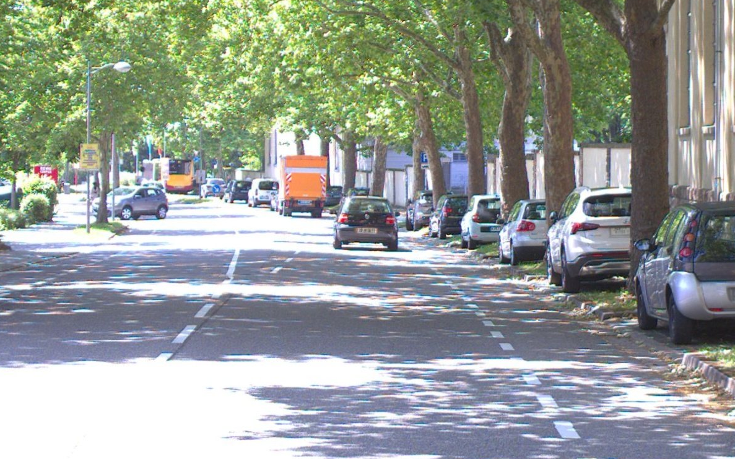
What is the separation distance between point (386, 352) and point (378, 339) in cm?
182

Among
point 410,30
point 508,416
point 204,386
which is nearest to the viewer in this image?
point 508,416

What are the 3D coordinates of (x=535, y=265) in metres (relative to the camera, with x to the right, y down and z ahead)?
(3.37, 0.71, 42.48)

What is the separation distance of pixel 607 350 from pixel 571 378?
3.34 metres

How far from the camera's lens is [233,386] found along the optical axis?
56.3 ft

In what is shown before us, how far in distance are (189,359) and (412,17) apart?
42.9 metres

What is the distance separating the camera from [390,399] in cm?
1632

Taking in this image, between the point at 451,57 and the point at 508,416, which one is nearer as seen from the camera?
the point at 508,416

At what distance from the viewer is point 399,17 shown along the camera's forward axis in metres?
63.5

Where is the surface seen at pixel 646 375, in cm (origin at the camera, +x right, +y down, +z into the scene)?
(243, 126, 1842)

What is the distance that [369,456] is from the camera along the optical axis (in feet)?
41.8

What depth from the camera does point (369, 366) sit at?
758 inches

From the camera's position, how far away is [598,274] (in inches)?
1318

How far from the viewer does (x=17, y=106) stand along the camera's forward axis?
63802 millimetres

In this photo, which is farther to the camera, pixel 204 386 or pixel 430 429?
pixel 204 386

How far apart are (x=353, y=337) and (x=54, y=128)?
188 ft

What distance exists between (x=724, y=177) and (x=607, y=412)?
28.2m

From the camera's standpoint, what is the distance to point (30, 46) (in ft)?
210

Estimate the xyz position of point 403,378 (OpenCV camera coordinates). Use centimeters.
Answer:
(31, 127, 1816)

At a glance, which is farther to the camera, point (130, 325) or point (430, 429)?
point (130, 325)

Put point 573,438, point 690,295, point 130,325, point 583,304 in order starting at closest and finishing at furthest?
point 573,438
point 690,295
point 130,325
point 583,304

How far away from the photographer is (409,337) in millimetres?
23299

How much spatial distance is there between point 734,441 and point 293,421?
3.08 meters
